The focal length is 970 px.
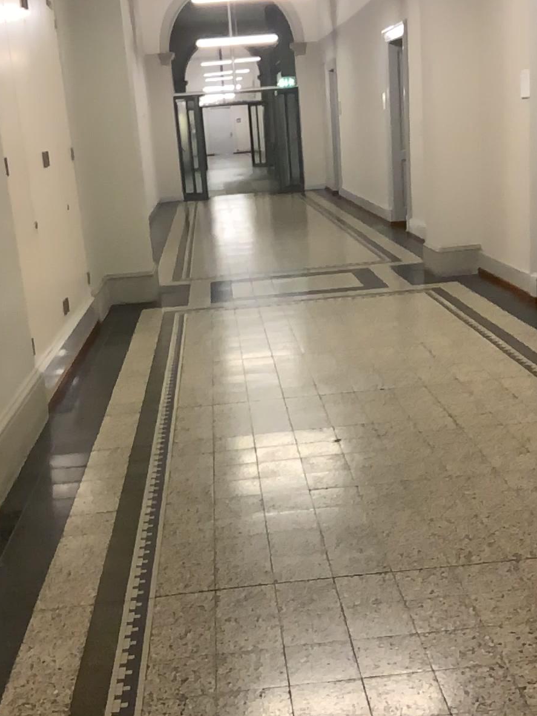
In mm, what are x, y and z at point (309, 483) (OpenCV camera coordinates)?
(172, 520, 4033)

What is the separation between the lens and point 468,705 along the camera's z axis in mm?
2483

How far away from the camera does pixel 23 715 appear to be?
103 inches

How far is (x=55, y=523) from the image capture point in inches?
150

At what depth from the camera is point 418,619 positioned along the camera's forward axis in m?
2.92

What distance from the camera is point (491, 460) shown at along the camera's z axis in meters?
4.15

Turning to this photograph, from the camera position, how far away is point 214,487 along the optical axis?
4.07 m

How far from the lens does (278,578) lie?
325 cm

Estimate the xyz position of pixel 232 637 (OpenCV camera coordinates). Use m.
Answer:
(-0.11, 0.84, 2.91)

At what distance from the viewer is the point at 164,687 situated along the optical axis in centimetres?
268

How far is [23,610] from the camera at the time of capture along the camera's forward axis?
3.16 metres
